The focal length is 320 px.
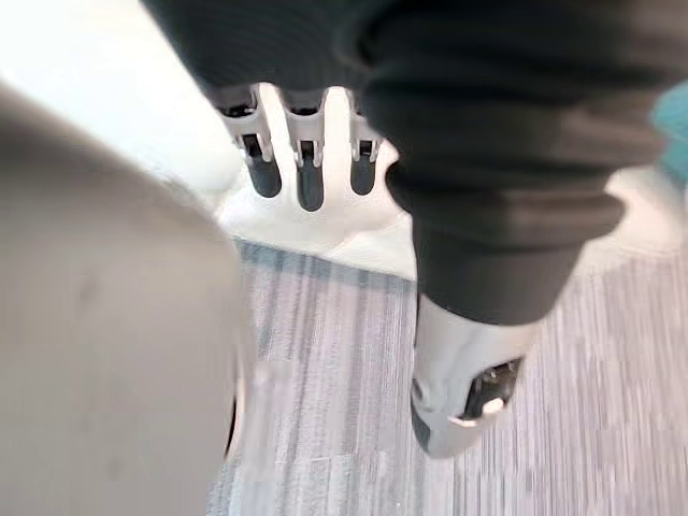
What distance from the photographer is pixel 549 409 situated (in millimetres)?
1061

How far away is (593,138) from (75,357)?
20.0 centimetres

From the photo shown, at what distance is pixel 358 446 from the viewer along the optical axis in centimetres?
66.2

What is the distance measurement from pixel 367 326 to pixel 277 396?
9.34 inches

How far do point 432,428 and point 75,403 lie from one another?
15.5cm

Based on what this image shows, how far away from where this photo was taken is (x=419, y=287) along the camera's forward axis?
0.070m

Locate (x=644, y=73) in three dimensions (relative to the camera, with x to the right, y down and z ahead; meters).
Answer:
(0.036, -0.024, 0.039)

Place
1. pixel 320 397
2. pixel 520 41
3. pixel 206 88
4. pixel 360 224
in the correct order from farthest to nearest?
pixel 320 397
pixel 360 224
pixel 206 88
pixel 520 41

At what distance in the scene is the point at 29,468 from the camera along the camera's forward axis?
0.371 feet

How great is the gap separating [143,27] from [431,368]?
318mm

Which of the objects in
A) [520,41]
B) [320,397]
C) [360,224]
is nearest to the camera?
[520,41]

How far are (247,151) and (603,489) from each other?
64.73 inches

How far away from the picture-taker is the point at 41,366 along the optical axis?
0.429 feet

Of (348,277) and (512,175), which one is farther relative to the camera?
(348,277)

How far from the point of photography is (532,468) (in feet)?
3.148

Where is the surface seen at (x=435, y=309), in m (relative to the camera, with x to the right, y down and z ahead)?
(0.017, 0.009, 0.067)

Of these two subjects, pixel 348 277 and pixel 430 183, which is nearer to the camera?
pixel 430 183

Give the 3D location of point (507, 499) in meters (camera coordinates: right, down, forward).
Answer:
(0.418, 0.628, 0.875)

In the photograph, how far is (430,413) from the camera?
115 millimetres

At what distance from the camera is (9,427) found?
0.112 meters

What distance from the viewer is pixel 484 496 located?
2.726 ft

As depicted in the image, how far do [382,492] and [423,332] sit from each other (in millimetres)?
732

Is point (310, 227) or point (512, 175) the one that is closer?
point (512, 175)
